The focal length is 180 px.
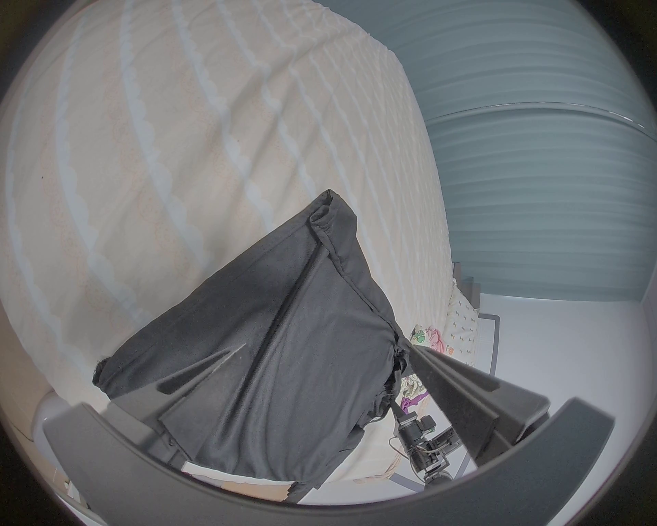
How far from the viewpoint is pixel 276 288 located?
18.7cm

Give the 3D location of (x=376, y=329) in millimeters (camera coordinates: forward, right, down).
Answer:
(352, 103, 140)

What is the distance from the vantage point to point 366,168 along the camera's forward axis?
1.027 feet

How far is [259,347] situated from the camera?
0.564 ft

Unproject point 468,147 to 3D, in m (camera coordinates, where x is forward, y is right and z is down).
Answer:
(0.903, 0.989, -0.817)

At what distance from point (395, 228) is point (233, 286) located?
373 millimetres

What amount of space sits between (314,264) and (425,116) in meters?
1.436

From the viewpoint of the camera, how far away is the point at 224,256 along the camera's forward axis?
0.493ft

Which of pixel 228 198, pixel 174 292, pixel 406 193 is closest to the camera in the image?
pixel 174 292

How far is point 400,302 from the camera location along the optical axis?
448mm

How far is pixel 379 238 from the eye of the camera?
0.352m

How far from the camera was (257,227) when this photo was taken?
17.1 centimetres

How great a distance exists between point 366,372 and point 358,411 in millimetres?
106

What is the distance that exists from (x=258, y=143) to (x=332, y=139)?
13.4 cm

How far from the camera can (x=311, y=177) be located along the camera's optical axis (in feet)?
0.719

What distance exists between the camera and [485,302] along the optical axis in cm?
136.0

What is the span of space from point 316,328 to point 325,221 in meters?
0.139

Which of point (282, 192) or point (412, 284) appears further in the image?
point (412, 284)

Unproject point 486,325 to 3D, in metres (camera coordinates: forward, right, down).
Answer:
(1.174, 1.374, 0.539)

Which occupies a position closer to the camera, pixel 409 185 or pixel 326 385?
pixel 326 385

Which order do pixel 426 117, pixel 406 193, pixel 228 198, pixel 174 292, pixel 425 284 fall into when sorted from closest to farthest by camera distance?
pixel 174 292, pixel 228 198, pixel 406 193, pixel 425 284, pixel 426 117

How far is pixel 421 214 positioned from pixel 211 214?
0.627 m

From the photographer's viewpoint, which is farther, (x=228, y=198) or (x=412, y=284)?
(x=412, y=284)
